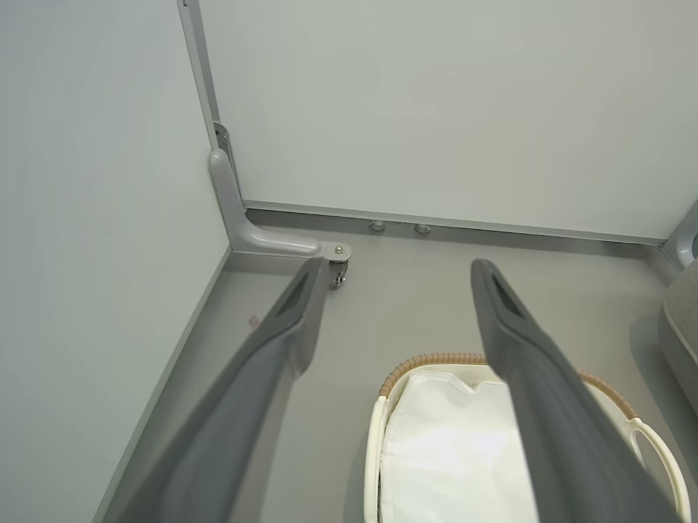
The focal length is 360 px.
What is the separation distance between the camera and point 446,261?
737 mm

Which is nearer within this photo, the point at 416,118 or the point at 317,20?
the point at 317,20

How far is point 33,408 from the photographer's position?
280mm

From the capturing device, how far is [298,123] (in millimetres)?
606

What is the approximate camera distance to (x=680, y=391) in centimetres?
52.7

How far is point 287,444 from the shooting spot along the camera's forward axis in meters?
0.484

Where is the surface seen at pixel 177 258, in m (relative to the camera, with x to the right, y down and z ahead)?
(-0.212, -0.004, 0.467)

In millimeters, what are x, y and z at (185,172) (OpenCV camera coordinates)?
(-203, -113, 463)

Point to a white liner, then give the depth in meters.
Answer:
(447, 449), 0.420 meters

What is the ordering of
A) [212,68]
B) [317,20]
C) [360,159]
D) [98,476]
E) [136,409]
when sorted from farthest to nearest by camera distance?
[360,159] → [212,68] → [317,20] → [136,409] → [98,476]

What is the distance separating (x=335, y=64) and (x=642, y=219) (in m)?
0.688

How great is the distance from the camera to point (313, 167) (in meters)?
0.662

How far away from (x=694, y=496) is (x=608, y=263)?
475mm

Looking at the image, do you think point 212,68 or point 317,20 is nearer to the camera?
point 317,20

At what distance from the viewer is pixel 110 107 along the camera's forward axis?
324 mm

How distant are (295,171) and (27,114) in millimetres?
445

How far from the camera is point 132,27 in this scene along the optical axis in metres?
0.332

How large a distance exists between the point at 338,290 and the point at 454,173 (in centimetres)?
30.9
